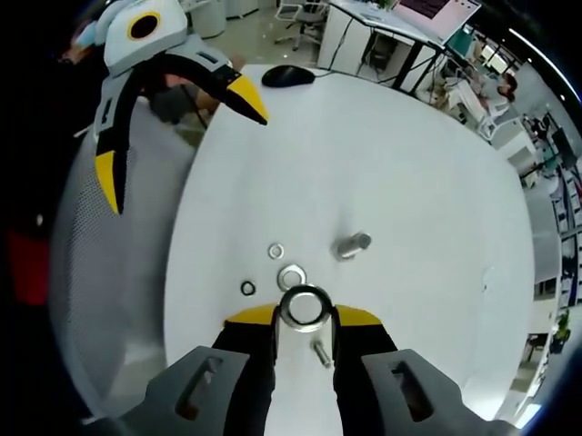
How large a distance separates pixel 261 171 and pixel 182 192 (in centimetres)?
12.3

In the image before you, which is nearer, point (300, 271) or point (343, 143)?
point (300, 271)

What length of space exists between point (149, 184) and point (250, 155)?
15.1 cm

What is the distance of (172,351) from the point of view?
0.578 ft

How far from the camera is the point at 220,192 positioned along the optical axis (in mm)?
244

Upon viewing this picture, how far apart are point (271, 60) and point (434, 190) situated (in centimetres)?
208.1

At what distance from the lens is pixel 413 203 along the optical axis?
10.62 inches

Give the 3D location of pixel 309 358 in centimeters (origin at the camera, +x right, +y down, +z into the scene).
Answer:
(1.5, 17.0, 19.6)

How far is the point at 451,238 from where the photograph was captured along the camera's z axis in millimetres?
262

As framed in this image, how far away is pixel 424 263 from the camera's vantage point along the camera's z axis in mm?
244

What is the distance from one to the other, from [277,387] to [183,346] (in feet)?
0.442

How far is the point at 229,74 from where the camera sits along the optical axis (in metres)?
0.119

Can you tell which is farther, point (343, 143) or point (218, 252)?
point (343, 143)

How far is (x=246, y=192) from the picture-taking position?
0.248m

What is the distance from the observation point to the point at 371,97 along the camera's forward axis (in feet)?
1.097

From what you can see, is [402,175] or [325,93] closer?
[402,175]

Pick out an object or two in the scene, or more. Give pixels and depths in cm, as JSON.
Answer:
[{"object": "large washer", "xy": [286, 308], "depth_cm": 11.9}]

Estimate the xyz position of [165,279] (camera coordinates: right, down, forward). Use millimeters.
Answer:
(-175, 76, 205)
